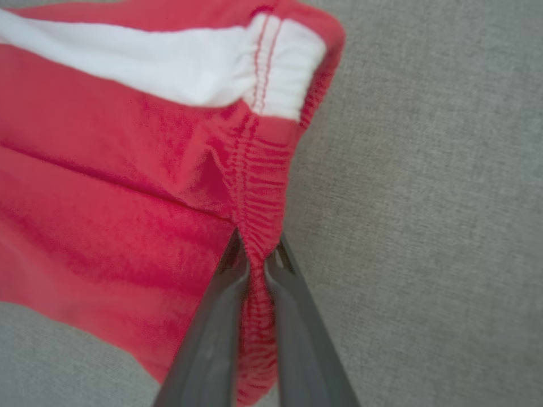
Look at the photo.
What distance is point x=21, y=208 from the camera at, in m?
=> Depth: 0.133 m.
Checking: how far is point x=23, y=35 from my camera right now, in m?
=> About 0.134 m from the camera.
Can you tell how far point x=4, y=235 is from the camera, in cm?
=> The camera is 12.9 cm from point x=4, y=235.
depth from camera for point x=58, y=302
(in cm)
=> Somewhere near 12.5 cm.
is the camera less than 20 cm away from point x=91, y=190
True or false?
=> True.
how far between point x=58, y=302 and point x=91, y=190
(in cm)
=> I get 5.4 cm.
